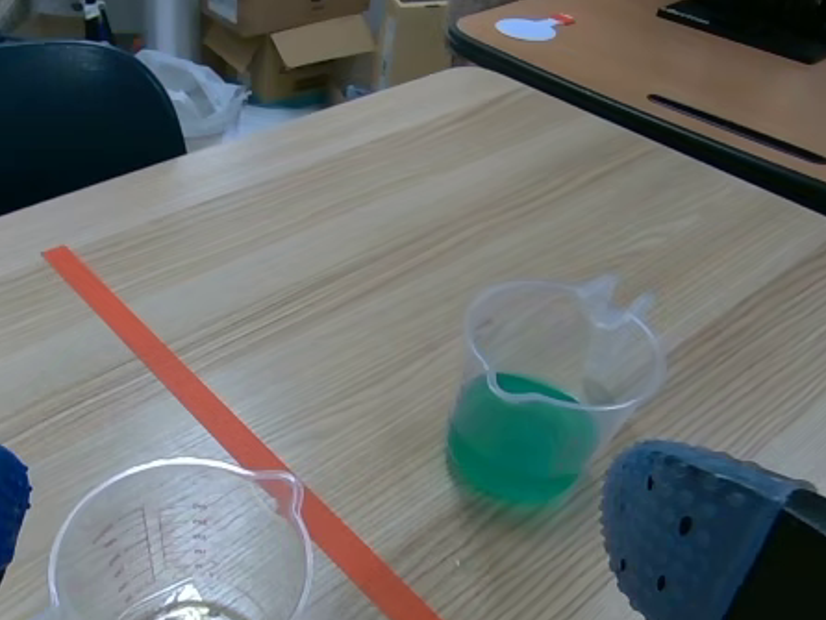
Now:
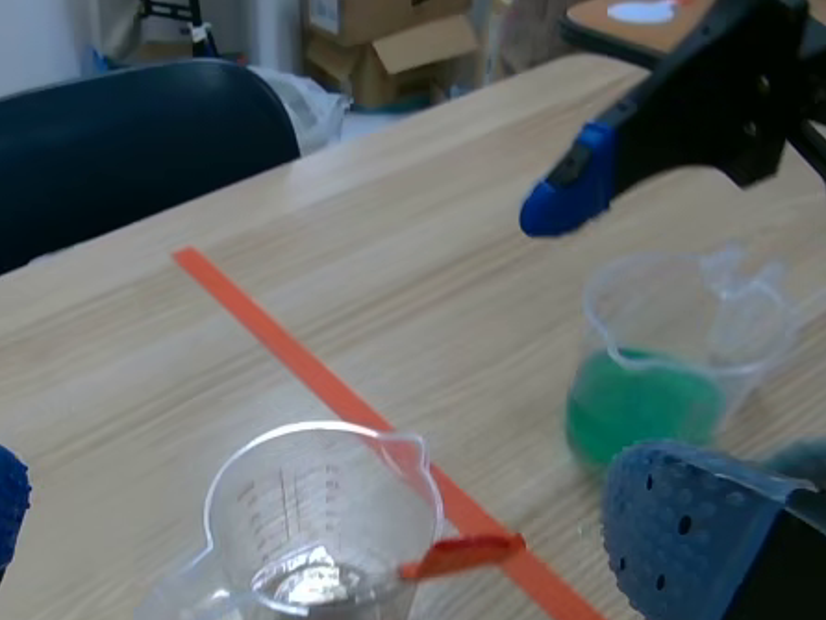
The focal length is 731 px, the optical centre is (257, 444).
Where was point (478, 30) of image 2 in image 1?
[375, 31]
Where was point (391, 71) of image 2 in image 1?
[289, 65]
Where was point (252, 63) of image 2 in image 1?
[148, 47]
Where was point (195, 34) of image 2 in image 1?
[87, 11]
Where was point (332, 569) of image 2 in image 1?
[201, 608]
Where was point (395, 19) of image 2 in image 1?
[293, 13]
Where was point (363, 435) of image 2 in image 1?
[233, 472]
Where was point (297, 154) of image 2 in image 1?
[182, 150]
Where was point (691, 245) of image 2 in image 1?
[570, 266]
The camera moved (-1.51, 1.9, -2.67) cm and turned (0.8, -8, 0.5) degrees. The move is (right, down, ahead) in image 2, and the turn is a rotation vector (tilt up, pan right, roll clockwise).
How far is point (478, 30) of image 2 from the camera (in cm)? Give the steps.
Same point in image 1: (375, 31)
Lens distortion: small
With the camera's turn undone = (375, 31) rotated by (-0.8, 8, -0.5) degrees = (478, 30)
Shift in x = 478 - 478 = 0 px, too small to triangulate
Estimated depth ≈ 223.3 cm
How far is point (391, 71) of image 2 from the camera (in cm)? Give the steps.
Same point in image 1: (289, 65)
Lens distortion: small
With the camera's turn undone = (289, 65) rotated by (-0.8, 8, -0.5) degrees = (389, 71)
Shift in x = 389 - 391 = -2 px, too small to triangulate
Estimated depth ≈ 213.2 cm
